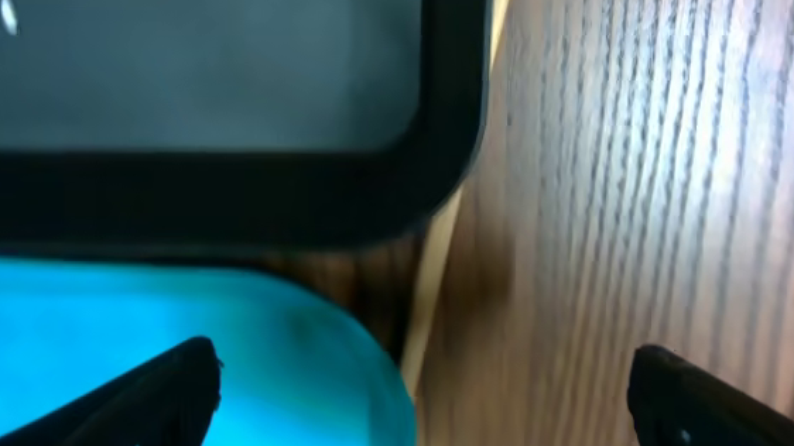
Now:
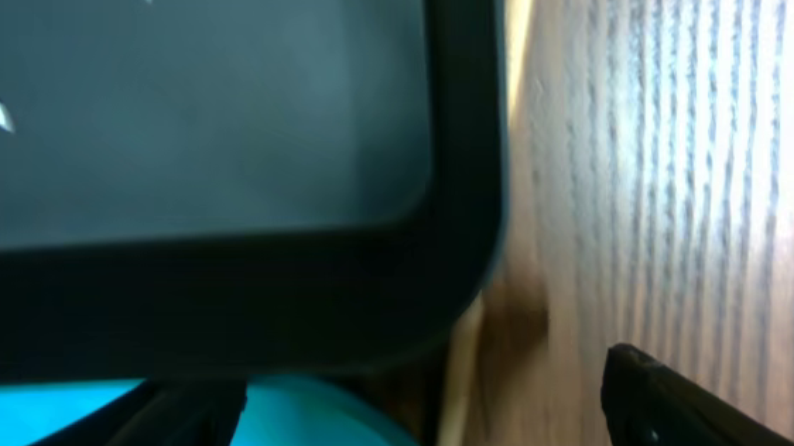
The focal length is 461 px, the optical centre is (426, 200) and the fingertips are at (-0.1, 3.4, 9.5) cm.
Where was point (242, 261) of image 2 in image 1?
[236, 174]
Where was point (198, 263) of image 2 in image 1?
[194, 173]
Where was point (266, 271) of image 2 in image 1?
[258, 183]
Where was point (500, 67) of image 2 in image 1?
[487, 8]
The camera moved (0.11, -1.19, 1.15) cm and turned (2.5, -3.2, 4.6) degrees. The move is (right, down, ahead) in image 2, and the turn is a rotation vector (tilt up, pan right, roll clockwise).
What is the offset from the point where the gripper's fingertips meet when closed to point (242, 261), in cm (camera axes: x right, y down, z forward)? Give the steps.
In image 1: (236, 174)
Lens distortion: small
Corrected for the turn = (236, 174) rotated by (-2.5, 3.2, -4.6) degrees = (265, 208)
Parallax in y = 208 − 261 = -53 px
Pixels from centre = 208 − 200 = 8 px
Depth = (focal length × move down − pixels from centre × move ahead) / parallax = (461 × (-1.19) − 8 × 1.15) / (-53) = (-548.59 − 9.2) / (-53) = -557.79 / (-53) = 10.5 cm
Right of the camera = (x − centre x) × depth / focal length = (242 − 426) × 10.5 / 461 = -4.2 cm
Down from the camera = (y − centre y) × depth / focal length = (261 − 200) × 10.5 / 461 = 1.4 cm
Offset = (right, down, depth) − fingertips = (-4.2, 1.4, 10.5) − (-0.1, 3.4, 9.5) = (-4.1, -2.0, 1.0) cm
Between the fingers? no
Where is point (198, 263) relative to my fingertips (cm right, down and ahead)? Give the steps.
In image 1: (194, 173)
Lens distortion: small
Corrected for the turn = (194, 173) rotated by (-2.5, 3.2, -4.6) degrees = (225, 211)
Parallax in y = 211 − 263 = -52 px
Pixels from centre = 211 − 200 = 11 px
Depth = (focal length × move down − pixels from centre × move ahead) / parallax = (461 × (-1.19) − 11 × 1.15) / (-52) = (-548.59 − 12.65) / (-52) = -561.24 / (-52) = 10.8 cm
Right of the camera = (x − centre x) × depth / focal length = (198 − 426) × 10.8 / 461 = -5.3 cm
Down from the camera = (y − centre y) × depth / focal length = (263 − 200) × 10.8 / 461 = 1.5 cm
Offset = (right, down, depth) − fingertips = (-5.3, 1.5, 10.8) − (-0.1, 3.4, 9.5) = (-5.2, -1.9, 1.3) cm
Between the fingers? no
